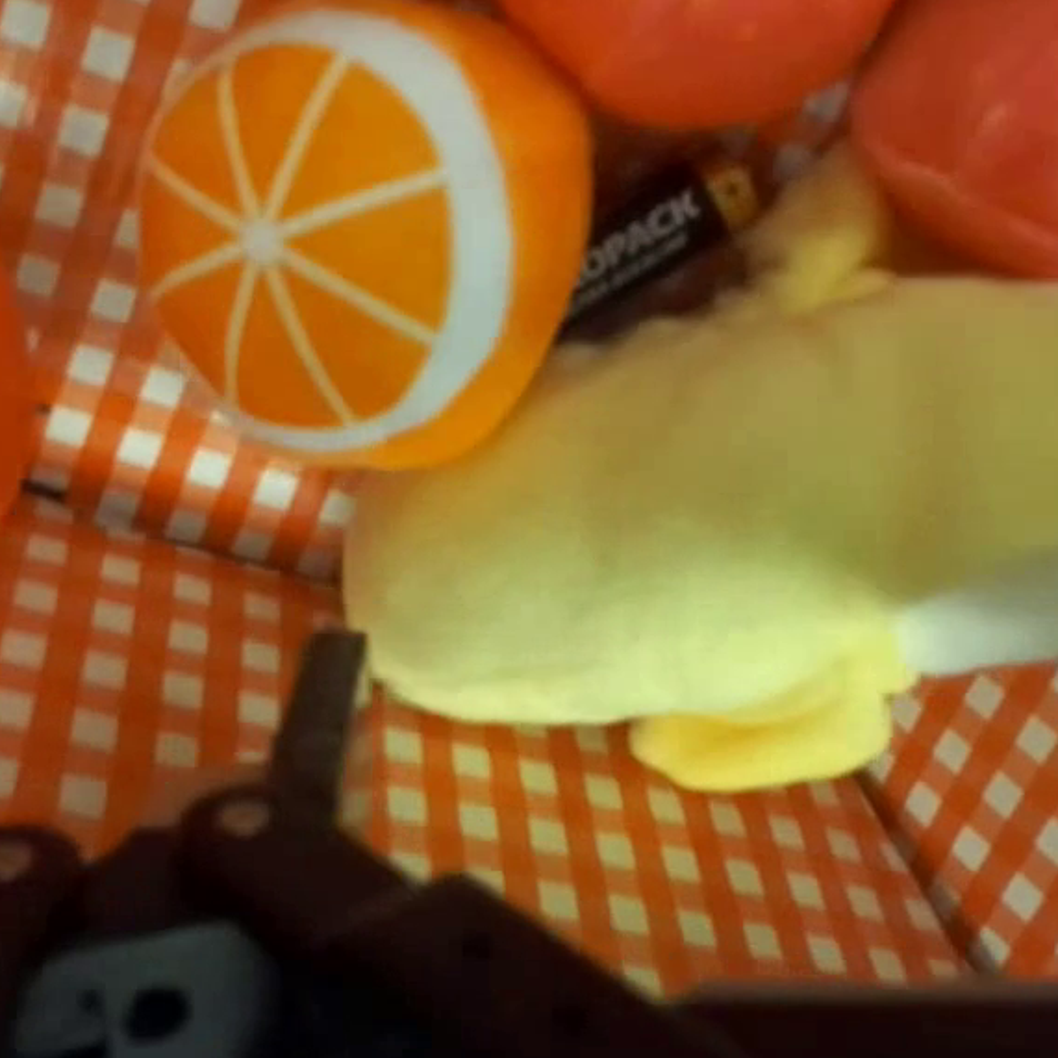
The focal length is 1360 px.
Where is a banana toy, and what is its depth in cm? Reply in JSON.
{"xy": [649, 517], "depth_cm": 16.2}
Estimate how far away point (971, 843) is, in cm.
20.9
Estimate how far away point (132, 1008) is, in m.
0.114
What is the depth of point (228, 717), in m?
0.189
